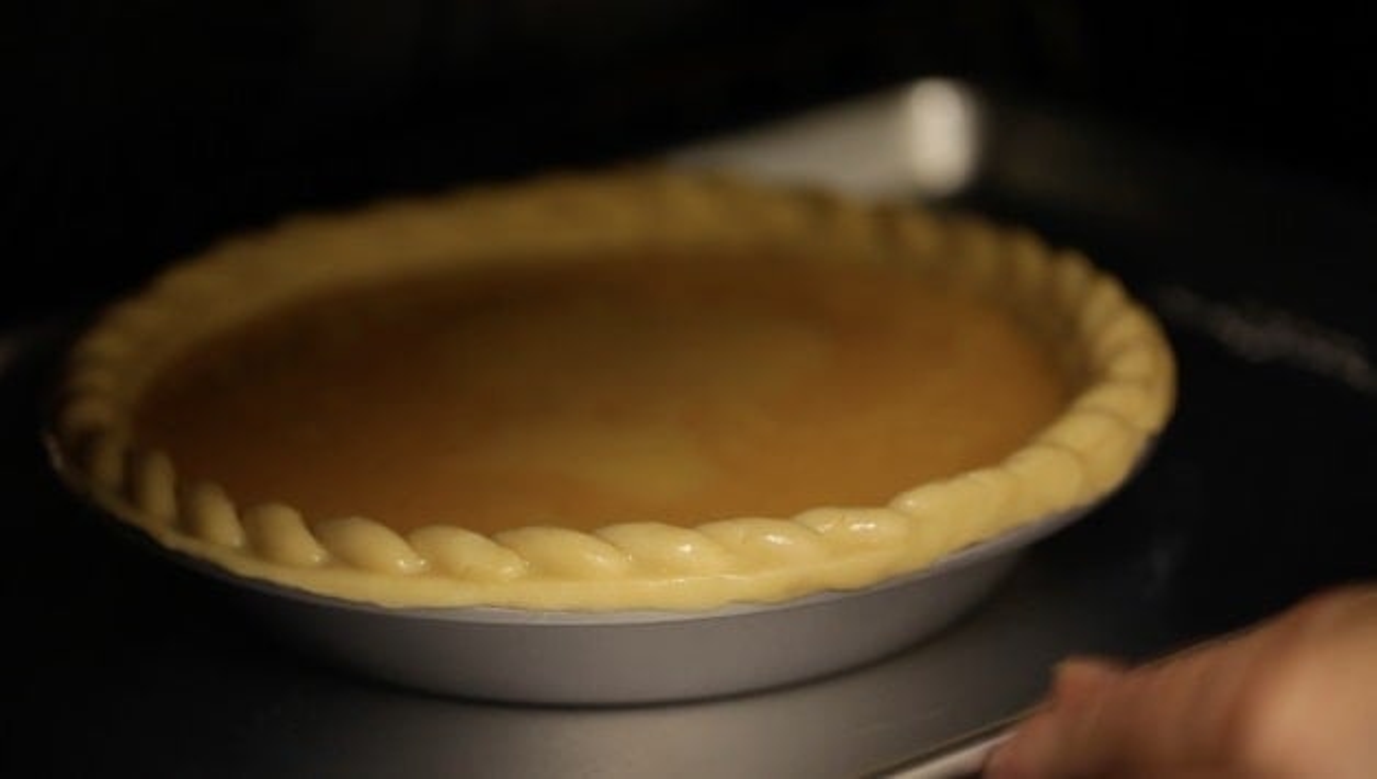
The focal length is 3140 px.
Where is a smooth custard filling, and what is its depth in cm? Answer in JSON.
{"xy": [604, 396], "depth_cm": 70.8}
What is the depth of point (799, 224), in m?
0.805
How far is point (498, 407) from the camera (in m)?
0.705
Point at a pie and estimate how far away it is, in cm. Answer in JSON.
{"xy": [612, 396], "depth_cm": 70.9}
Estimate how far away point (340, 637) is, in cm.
65.4
